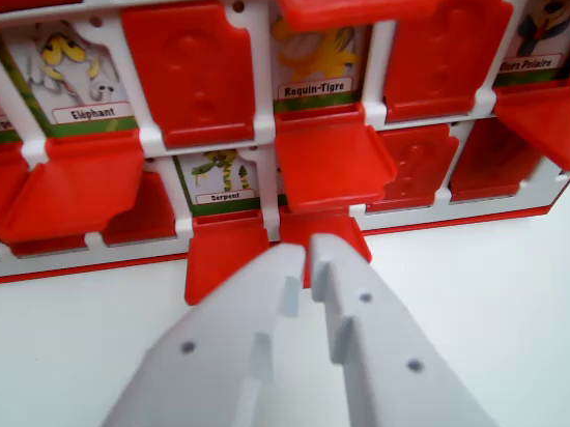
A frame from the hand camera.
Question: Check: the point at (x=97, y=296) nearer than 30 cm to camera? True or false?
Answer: True

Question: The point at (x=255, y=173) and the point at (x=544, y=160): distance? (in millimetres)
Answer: Just about 100 mm.

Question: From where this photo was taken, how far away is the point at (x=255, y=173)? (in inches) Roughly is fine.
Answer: It's roughly 5 in from the lens.

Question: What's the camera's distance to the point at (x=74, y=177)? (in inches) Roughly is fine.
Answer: About 3 in.

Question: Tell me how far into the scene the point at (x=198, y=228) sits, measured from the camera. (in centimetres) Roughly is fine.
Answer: Maybe 13 cm.

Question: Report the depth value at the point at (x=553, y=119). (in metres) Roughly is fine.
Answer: It's about 0.10 m away.

